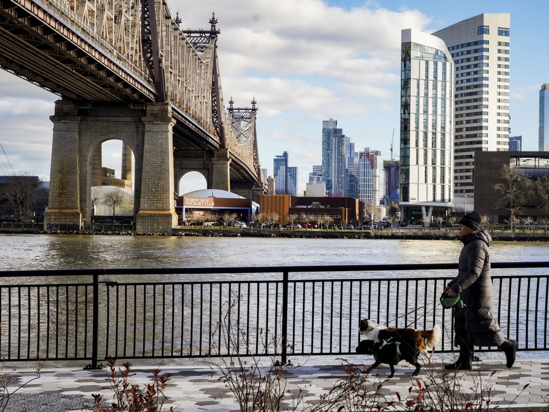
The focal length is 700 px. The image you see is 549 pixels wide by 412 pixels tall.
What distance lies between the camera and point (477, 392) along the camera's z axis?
6.66 m

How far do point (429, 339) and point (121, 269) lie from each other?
11.4 feet

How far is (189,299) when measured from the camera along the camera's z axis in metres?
21.3

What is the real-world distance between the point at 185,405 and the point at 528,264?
4.69 meters

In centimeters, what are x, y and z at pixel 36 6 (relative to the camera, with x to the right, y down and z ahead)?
(-1436, -1205, 4259)

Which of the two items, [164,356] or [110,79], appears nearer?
[164,356]

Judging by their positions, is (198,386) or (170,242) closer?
(198,386)

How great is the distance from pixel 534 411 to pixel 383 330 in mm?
1909

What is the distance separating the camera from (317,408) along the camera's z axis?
511 cm

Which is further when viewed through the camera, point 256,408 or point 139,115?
point 139,115

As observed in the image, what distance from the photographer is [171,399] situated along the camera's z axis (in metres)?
6.51

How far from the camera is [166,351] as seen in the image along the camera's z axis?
12.4m

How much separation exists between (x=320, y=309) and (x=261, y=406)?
614 inches

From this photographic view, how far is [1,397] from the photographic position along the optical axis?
6.51 metres

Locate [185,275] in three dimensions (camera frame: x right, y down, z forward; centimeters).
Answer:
(-370, 286, 2914)

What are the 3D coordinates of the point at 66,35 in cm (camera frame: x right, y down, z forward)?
(-1381, -1134, 4690)

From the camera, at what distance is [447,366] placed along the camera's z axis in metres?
7.68

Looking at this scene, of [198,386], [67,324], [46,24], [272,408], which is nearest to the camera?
[272,408]

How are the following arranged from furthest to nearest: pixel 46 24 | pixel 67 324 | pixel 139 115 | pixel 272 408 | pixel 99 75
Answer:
1. pixel 139 115
2. pixel 99 75
3. pixel 46 24
4. pixel 67 324
5. pixel 272 408

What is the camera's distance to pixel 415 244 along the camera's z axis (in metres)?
75.8

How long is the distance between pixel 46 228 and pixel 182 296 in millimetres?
73516

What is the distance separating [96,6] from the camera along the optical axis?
2403 inches

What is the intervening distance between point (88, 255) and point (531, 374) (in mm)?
38926
